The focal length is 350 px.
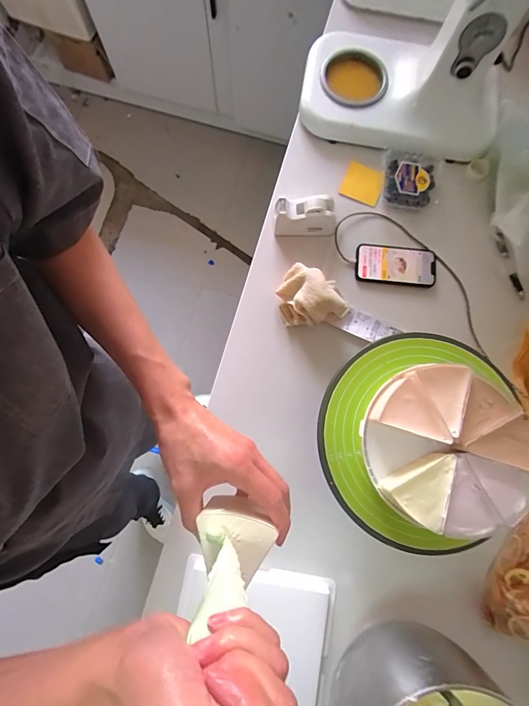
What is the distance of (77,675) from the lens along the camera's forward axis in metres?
0.19

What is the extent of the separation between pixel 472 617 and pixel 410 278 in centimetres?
57.4

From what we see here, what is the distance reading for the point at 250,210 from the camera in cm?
156.0

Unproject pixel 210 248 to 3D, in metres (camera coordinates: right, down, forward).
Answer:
(-0.230, -0.446, 1.493)

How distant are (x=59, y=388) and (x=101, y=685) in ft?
0.63

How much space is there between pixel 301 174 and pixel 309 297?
1.052 ft

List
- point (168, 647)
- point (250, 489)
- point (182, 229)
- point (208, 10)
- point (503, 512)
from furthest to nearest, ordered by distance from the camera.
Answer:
point (182, 229), point (208, 10), point (503, 512), point (250, 489), point (168, 647)

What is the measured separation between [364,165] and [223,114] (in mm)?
1042

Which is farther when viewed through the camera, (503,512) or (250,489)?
(503,512)

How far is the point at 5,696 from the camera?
189 mm

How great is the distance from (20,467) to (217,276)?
4.162 feet

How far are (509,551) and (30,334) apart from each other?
2.324 ft

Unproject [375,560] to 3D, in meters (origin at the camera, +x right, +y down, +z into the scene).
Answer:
(0.199, 0.370, 0.624)

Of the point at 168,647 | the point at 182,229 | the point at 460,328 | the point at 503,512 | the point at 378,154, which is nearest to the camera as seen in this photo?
the point at 168,647

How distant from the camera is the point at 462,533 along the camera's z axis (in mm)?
410

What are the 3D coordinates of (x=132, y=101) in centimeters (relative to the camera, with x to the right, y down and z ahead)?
(-57.3, -108.8, 151.0)

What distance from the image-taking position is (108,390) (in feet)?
1.33

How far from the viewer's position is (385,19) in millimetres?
755

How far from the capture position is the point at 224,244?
152.0 centimetres

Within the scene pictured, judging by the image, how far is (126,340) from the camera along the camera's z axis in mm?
328

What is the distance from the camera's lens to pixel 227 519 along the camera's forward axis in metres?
0.30

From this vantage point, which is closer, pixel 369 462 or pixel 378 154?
pixel 369 462

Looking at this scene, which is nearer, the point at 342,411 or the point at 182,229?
the point at 342,411
